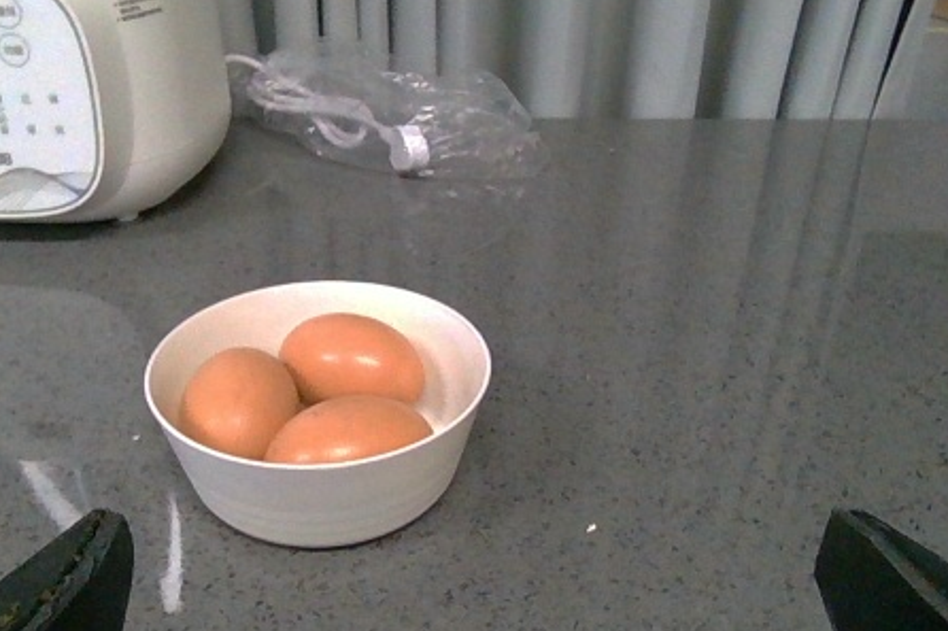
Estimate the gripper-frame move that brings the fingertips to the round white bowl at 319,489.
left: 29 mm, down: 93 mm, forward: 120 mm

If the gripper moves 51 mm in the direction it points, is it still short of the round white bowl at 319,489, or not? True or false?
true

